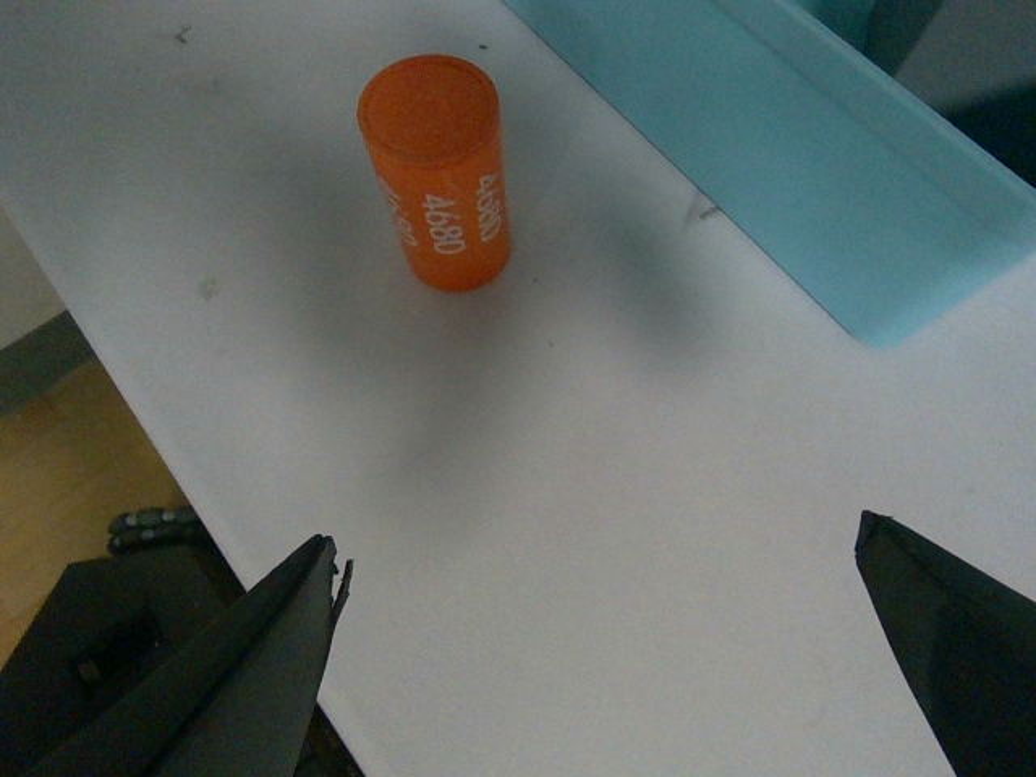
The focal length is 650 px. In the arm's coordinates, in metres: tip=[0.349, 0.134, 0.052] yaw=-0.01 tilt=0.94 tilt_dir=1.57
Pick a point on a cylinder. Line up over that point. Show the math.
Cylinder: at (439, 170)
Spot straight below the gripper: (541, 619)
Offset right in the picture: about -0.034 m
Offset up in the picture: about 0.126 m
Picture right, in the arm's axes = (cos(yaw), sin(yaw)) = (cos(-0.01), sin(-0.01)) = (1.000, -0.010)
Picture up, in the arm's axes = (-sin(yaw), cos(yaw)) = (0.010, 1.000)
Move = offset right * picture right + offset up * picture up = -0.034 * (1.000, -0.010) + 0.126 * (0.010, 1.000) = (-0.033, 0.126) m
New position = tip + move = (0.349, 0.134) + (-0.033, 0.126) = (0.316, 0.260) m
Distance to move = sqrt((-0.033)^2 + 0.126^2) = 0.130 m
Lined up before moving (within 0.02 m)? 0.130 >= 0.02, so no
